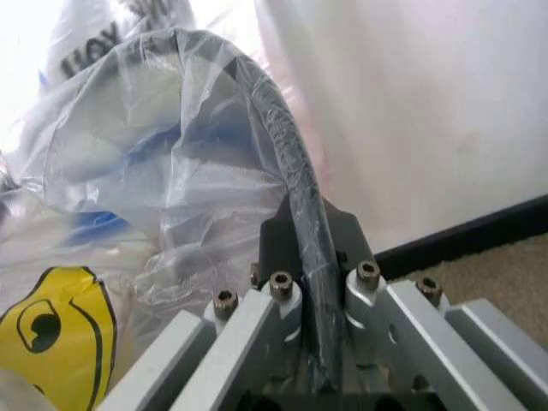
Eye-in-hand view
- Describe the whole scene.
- A metal gripper with silver bars and exposed bolts reaches in from the bottom of the view, with a dark, curved strip under clear plastic running up from between its jaws. Crinkled transparent plastic with printed graphics fills the left side. A pale surface stands behind on the right, with a black strip along its base and a patch of brown floor below.
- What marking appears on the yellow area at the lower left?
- It has a cartoon face printed in black outline, with a large round eye.
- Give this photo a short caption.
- Robot gripper holding a clear plastic bag
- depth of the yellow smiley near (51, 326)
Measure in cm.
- approximately 13.9 cm
